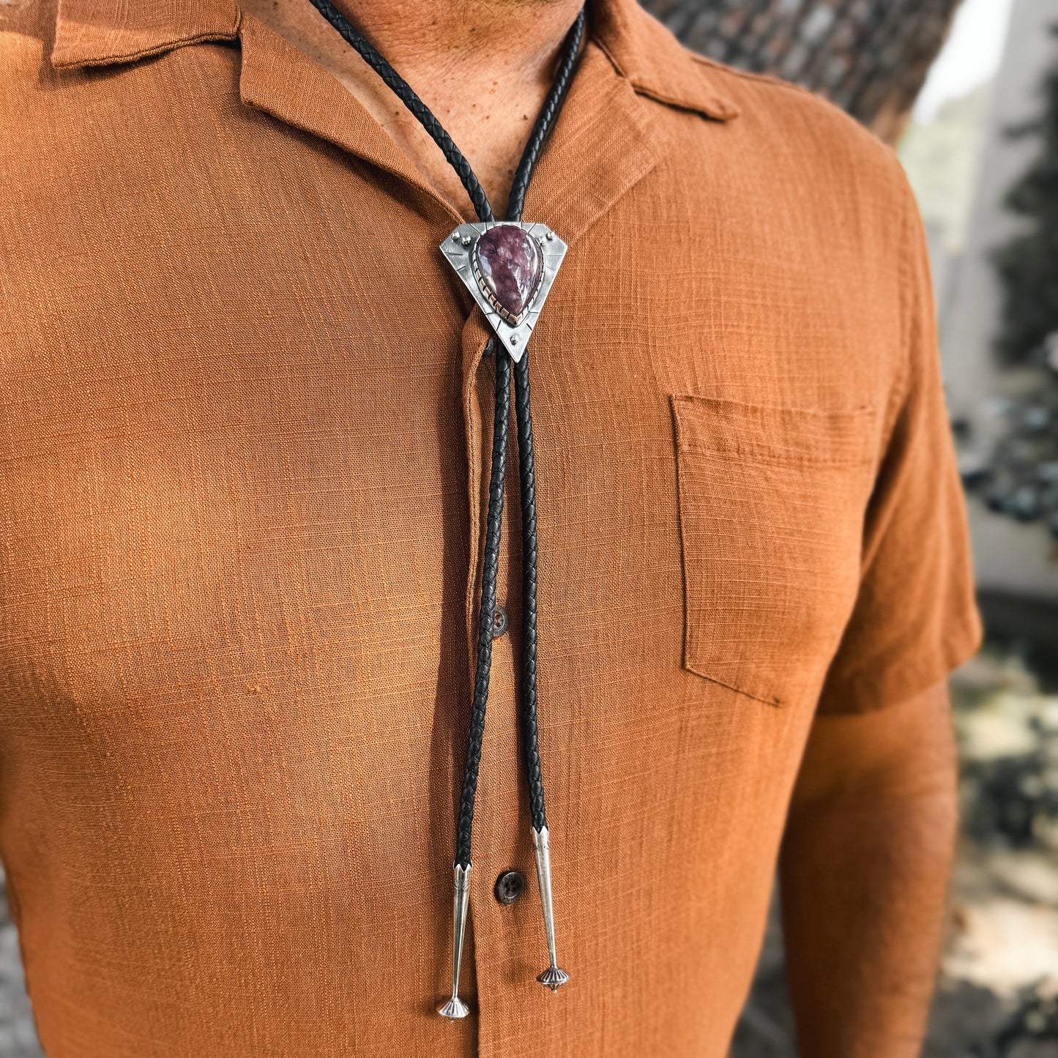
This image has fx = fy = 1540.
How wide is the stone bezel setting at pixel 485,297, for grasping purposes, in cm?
4.6 cm
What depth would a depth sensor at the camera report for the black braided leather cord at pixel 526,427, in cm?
56.7 cm
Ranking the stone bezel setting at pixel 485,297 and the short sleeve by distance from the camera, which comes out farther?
the short sleeve
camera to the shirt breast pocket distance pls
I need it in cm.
61.4 cm
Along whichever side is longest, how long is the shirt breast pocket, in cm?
11.7 cm
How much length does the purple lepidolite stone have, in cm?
3.4 cm
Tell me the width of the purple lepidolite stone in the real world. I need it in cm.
2.4 cm
